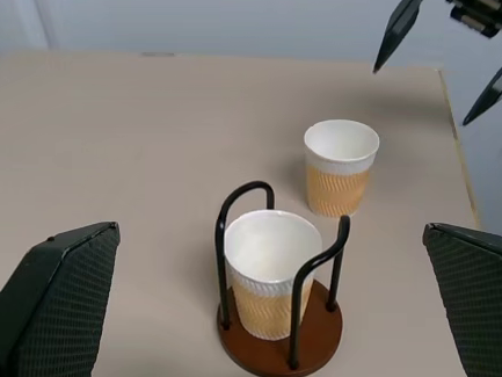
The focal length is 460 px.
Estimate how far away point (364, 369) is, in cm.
34.9
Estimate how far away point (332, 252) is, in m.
0.284
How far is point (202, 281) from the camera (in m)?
0.421
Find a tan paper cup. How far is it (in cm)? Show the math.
Location: (341, 145)
Edges: (306, 168), (369, 168)
Apparent size = 369 - 306 = 63 px
Actual size ≈ 5.8 cm
Depth = focal length × actual size / apparent size = 460 × 5.8 / 63 = 42.3 cm
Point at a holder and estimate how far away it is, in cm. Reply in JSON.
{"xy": [312, 342], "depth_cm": 35.6}
